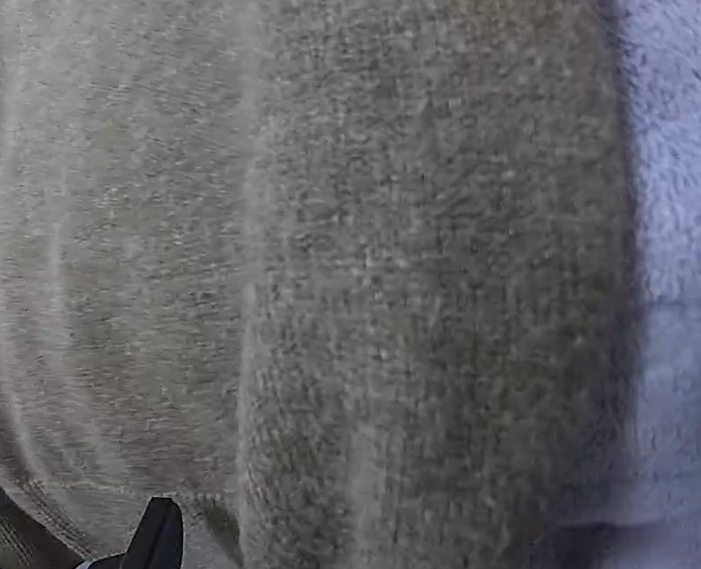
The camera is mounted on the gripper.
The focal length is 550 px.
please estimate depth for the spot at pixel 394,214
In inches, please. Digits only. 2.4
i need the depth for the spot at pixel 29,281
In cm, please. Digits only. 13.1
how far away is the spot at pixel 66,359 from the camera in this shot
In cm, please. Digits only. 12.1
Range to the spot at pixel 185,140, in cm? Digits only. 9.6
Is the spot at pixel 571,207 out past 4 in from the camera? no
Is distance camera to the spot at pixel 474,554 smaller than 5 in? yes
